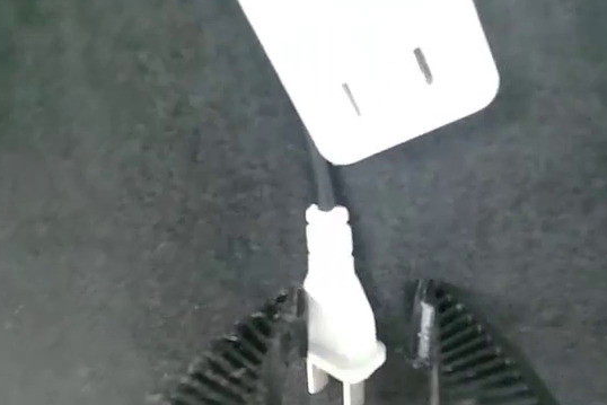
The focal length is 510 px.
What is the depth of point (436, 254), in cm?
11.8
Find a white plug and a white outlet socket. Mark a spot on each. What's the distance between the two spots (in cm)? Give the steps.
White plug: pixel (346, 352), depth ≈ 12.3 cm
White outlet socket: pixel (379, 55), depth ≈ 7.8 cm
Gap in the image plane ≈ 5.6 cm
Depth gap = 12.3 - 7.8 = 4.5 cm
Straight-line distance = √(gap in the image plane² + depth gap²) = √(5.6² + 4.5²) = 7.2 cm
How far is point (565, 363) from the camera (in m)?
0.13
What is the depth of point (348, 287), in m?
0.12
